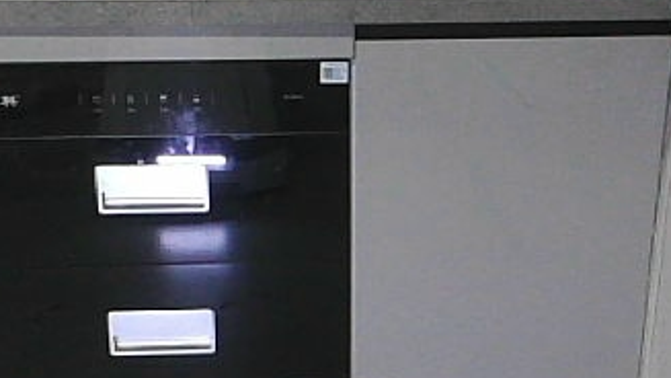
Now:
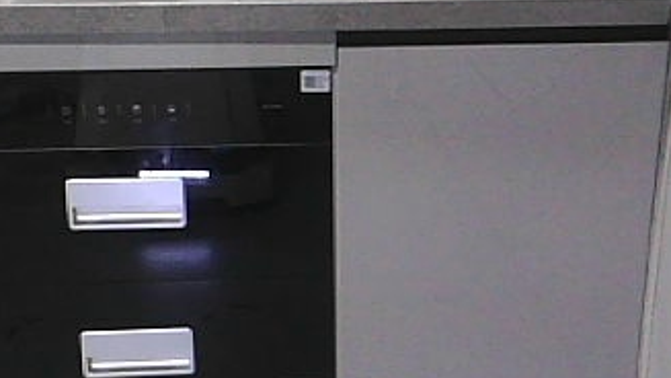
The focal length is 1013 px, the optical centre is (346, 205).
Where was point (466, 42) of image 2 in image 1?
[479, 35]
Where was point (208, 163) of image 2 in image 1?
[227, 150]
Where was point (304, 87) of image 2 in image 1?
[324, 78]
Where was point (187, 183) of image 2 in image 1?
[209, 169]
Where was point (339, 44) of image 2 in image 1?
[357, 37]
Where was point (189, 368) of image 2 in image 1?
[210, 348]
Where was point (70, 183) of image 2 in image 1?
[100, 169]
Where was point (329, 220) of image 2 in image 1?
[346, 207]
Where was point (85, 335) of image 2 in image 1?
[111, 316]
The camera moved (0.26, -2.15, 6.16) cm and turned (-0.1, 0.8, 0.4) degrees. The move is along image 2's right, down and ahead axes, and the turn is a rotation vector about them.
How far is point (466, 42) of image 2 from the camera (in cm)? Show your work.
Same point in image 1: (479, 35)
Lens distortion: small
Without the rotation = (479, 35) rotated by (0.1, -0.8, -0.4) degrees = (463, 33)
Parallax in y = 33 − 42 = -9 px, too small to triangulate
Estimated depth ≈ 137.8 cm
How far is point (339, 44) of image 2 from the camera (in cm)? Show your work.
Same point in image 1: (357, 37)
Lens distortion: small
Without the rotation = (357, 37) rotated by (0.1, -0.8, -0.4) degrees = (342, 35)
Parallax in y = 35 − 44 = -9 px, too small to triangulate
Estimated depth ≈ 137.3 cm
